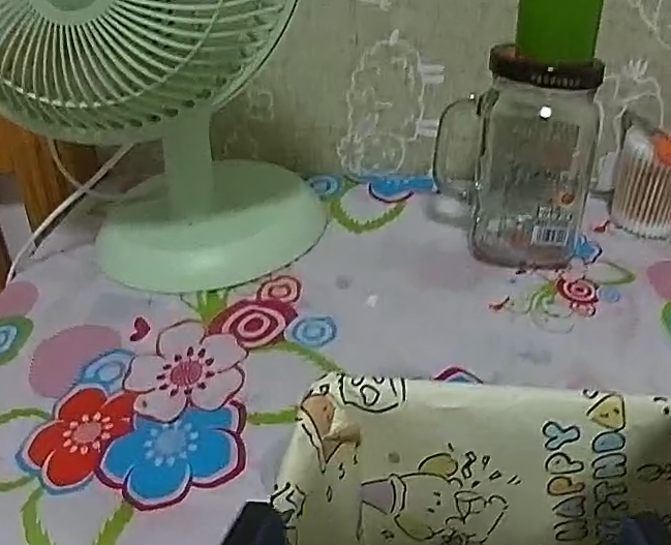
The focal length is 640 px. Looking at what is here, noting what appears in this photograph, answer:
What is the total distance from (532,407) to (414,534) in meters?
0.068

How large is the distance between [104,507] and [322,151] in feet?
1.172

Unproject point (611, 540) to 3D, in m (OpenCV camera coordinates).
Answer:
(0.094, 0.092, 0.190)

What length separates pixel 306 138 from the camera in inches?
21.01

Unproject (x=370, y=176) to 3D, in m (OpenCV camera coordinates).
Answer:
(0.028, -0.082, 0.538)

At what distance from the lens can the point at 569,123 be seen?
35.7 centimetres

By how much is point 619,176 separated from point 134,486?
402 millimetres

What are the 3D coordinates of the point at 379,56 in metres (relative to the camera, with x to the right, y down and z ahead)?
(0.031, -0.173, 0.489)

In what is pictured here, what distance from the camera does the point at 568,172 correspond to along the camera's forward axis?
0.371 metres

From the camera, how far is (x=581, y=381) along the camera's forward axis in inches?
12.50

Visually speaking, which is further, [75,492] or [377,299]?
[377,299]

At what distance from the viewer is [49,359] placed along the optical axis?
350mm

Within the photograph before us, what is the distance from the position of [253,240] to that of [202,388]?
0.122m

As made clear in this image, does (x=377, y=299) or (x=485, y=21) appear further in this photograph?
(x=485, y=21)

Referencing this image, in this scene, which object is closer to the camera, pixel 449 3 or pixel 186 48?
pixel 186 48

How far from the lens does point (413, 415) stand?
0.583ft

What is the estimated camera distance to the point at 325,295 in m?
0.391

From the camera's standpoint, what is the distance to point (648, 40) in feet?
1.453

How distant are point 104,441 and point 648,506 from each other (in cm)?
24.7

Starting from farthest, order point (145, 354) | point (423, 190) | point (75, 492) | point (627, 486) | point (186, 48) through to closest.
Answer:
point (423, 190)
point (145, 354)
point (186, 48)
point (75, 492)
point (627, 486)

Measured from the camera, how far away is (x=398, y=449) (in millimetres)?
185

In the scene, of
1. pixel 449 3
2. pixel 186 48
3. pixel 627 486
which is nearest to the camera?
pixel 627 486

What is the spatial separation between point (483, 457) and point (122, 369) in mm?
229
